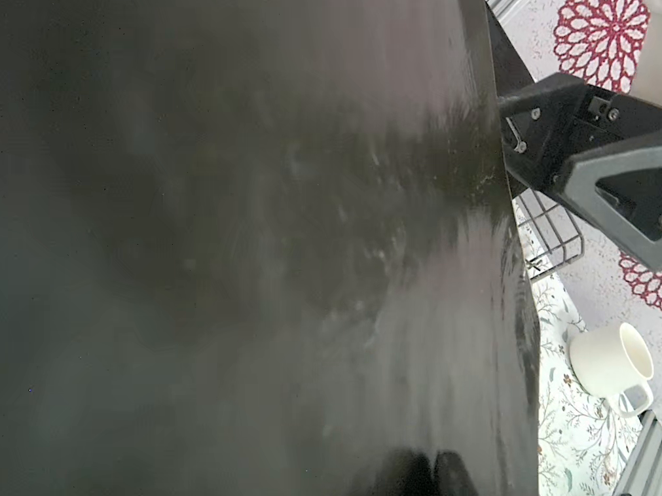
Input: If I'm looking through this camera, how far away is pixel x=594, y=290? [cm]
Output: 77 cm
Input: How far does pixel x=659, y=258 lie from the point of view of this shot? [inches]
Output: 8 in
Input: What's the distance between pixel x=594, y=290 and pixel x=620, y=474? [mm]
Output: 297 mm
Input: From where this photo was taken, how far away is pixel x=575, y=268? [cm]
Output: 79 cm
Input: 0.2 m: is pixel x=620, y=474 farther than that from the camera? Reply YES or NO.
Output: YES
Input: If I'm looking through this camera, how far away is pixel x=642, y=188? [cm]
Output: 20 cm
